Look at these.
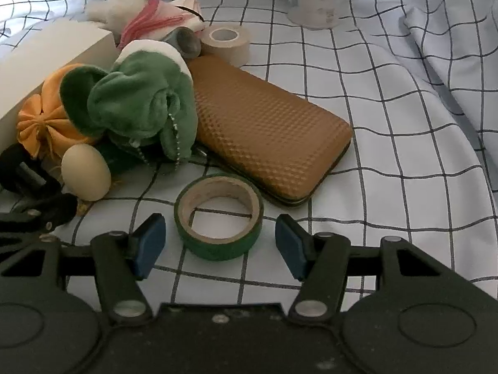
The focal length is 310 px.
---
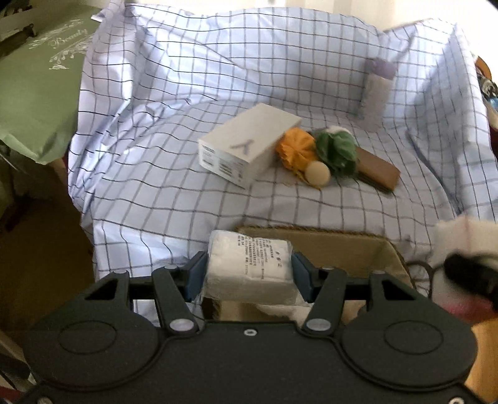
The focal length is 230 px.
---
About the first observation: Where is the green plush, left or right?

left

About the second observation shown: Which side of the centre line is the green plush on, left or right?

right

